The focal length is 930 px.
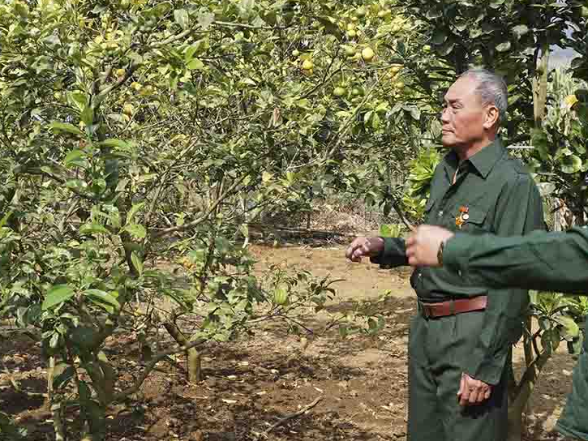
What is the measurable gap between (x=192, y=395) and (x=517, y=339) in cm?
248

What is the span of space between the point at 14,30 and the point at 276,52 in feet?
5.21

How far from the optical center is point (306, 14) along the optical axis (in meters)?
4.35

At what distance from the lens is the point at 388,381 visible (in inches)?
234

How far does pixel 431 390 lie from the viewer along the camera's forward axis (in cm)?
354

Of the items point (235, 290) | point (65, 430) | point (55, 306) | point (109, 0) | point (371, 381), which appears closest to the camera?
point (55, 306)

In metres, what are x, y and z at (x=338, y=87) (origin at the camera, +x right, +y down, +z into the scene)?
(0.21, -0.66, 4.71)

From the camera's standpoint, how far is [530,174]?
3579 mm

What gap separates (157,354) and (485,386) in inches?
48.7

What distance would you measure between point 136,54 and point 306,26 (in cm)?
136

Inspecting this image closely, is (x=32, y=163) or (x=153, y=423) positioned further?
(x=153, y=423)

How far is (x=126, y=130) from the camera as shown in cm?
371

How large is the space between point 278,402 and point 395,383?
2.84 feet

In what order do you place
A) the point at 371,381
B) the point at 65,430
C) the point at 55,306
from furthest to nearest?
the point at 371,381 → the point at 65,430 → the point at 55,306

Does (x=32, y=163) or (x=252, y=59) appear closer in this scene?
(x=32, y=163)

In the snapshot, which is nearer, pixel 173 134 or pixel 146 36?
pixel 146 36

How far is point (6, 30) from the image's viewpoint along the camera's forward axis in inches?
130

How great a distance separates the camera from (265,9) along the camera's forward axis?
12.3 ft

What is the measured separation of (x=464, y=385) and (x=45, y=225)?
1.57 meters

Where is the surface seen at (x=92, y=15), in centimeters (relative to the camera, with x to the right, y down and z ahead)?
(-115, -117, 523)

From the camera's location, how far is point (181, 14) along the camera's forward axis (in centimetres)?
328

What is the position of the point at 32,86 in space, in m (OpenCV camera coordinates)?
(-0.88, -0.45, 3.07)

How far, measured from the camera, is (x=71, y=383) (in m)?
3.51
